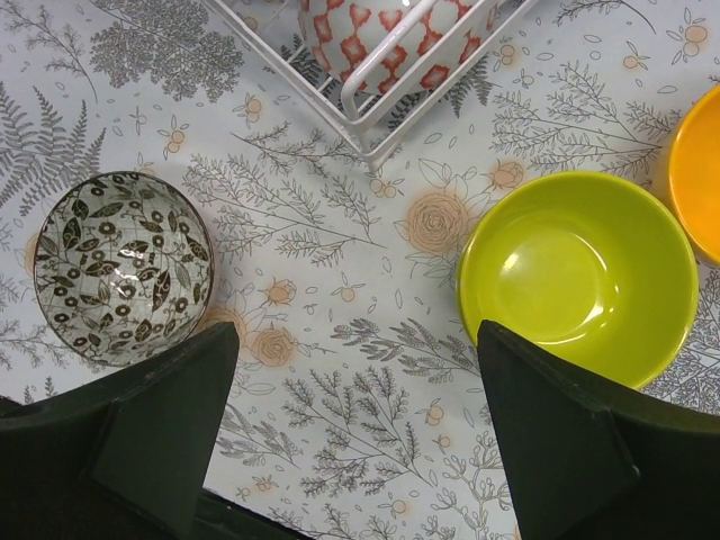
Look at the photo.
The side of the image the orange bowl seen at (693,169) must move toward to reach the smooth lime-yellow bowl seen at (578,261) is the left.
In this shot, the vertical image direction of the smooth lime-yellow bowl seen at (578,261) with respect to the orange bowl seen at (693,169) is down.
